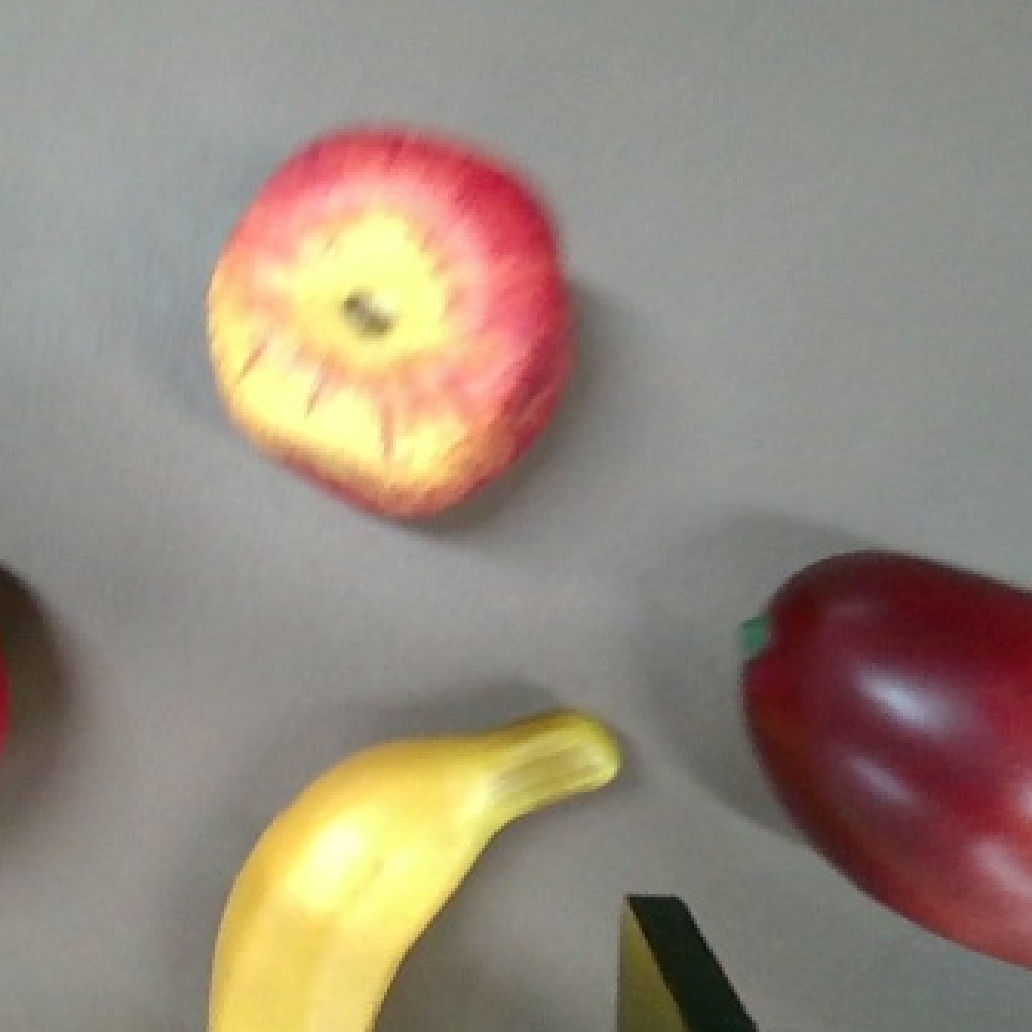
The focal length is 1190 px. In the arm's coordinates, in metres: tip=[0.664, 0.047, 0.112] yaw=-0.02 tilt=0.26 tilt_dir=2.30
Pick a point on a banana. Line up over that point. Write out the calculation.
Banana: pixel (367, 858)
Where the gripper would land: (357, 863)
Offset right in the picture ≈ 0.002 m
Offset up in the picture ≈ 0.001 m
Picture right, in the arm's axes = (cos(yaw), sin(yaw)) = (cos(-0.02), sin(-0.02)) = (1.000, -0.020)
Picture up, in the arm's axes = (-sin(yaw), cos(yaw)) = (0.020, 1.000)
Move = offset right · picture right + offset up · picture up = 0.002 · (1.000, -0.020) + 0.001 · (0.020, 1.000) = (0.002, 0.001) m
Goal = tip + move = (0.664, 0.047) + (0.002, 0.001) = (0.666, 0.048) m
Distance to move = √(0.002² + 0.001²) = 0.002 m
Lined up already (within 0.02 m)? 0.002 < 0.02, so yes
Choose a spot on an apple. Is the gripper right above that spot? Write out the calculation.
Apple: pixel (385, 305)
Where the gripper would land: (357, 863)
Offset right in the picture ≈ 0.013 m
Offset up in the picture ≈ 0.102 m
Picture right, in the arm's axes = (cos(yaw), sin(yaw)) = (cos(-0.02), sin(-0.02)) = (1.000, -0.020)
Picture up, in the arm's axes = (-sin(yaw), cos(yaw)) = (0.020, 1.000)
Move = offset right · picture right + offset up · picture up = 0.013 · (1.000, -0.020) + 0.102 · (0.020, 1.000) = (0.015, 0.102) m
Goal = tip + move = (0.664, 0.047) + (0.015, 0.102) = (0.679, 0.149) m
Distance to move = √(0.015² + 0.102²) = 0.103 m
Lined up (within 0.02 m)? 0.103 ≥ 0.02, so no
